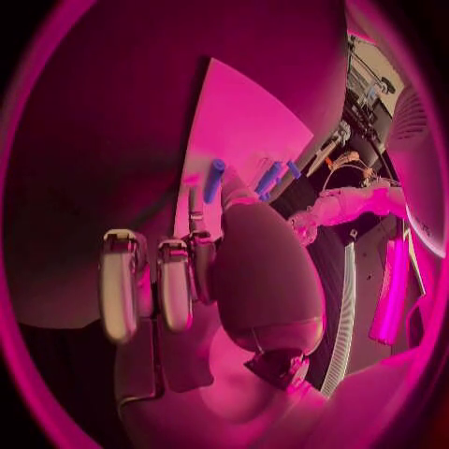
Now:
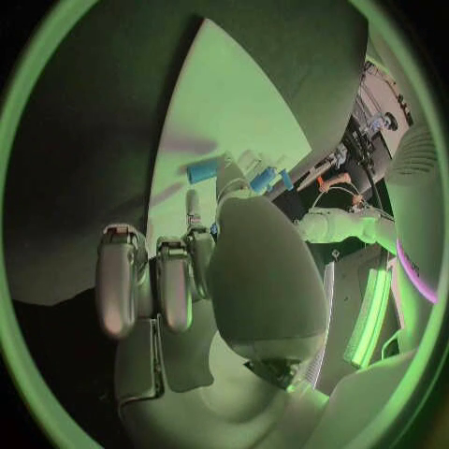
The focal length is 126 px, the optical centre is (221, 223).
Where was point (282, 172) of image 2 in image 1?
[289, 163]
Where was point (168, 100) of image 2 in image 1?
[189, 129]
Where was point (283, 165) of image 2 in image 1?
[288, 157]
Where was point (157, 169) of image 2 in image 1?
[183, 186]
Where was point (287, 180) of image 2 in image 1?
[294, 169]
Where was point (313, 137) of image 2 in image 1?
[313, 124]
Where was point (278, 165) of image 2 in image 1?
[283, 158]
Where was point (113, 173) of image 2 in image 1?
[146, 196]
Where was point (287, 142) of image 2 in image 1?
[289, 136]
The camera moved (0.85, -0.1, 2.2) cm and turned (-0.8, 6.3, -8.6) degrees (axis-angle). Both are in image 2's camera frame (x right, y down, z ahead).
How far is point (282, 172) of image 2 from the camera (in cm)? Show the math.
In image 1: (289, 163)
Lens distortion: too large to triangulate
Depth ~ 27.4 cm
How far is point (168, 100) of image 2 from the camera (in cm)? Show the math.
In image 1: (189, 129)
Lens distortion: too large to triangulate
Depth ~ 6.4 cm
